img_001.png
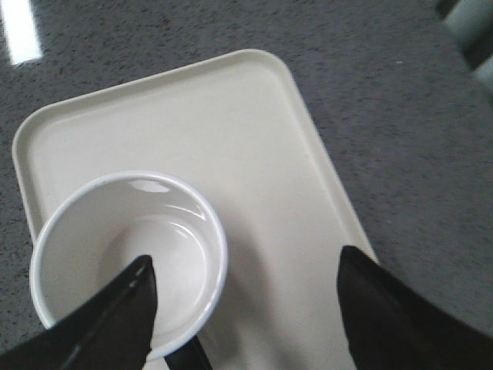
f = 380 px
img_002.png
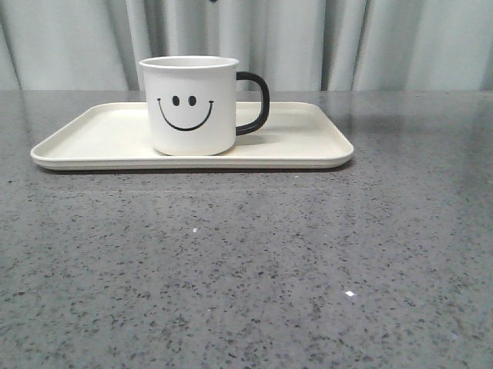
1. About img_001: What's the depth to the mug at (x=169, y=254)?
27.7 centimetres
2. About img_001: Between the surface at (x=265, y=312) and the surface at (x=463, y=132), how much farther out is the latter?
6.6 centimetres
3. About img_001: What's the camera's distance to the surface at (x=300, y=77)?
33.7 centimetres
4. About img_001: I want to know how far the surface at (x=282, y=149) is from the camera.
31.1 centimetres
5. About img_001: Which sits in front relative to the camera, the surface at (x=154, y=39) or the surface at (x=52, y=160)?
The surface at (x=52, y=160)
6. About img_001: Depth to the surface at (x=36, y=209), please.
28.0 centimetres
